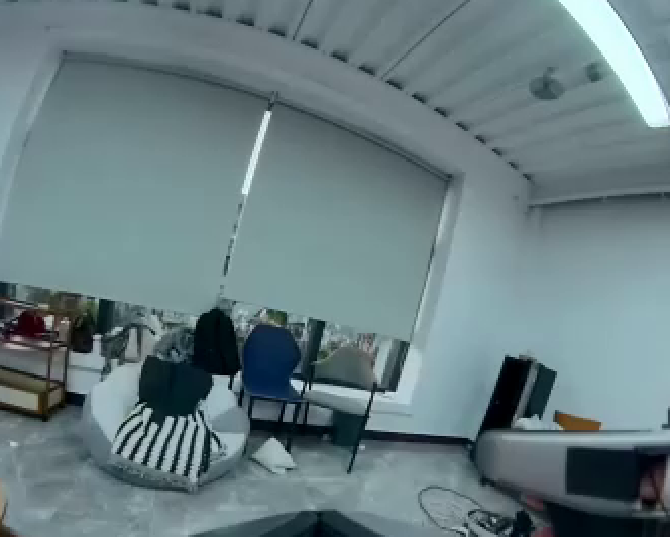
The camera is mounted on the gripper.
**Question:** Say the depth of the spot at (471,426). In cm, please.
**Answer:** approx. 275.0 centimetres

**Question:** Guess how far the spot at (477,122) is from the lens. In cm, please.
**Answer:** approx. 262.3 centimetres

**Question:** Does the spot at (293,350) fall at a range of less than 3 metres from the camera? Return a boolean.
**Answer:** true

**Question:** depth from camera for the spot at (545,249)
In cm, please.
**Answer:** approx. 295.5 centimetres

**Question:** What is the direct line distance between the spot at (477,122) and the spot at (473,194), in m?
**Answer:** approx. 0.653 metres

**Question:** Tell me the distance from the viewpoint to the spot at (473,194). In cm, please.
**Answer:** approx. 287.0 centimetres

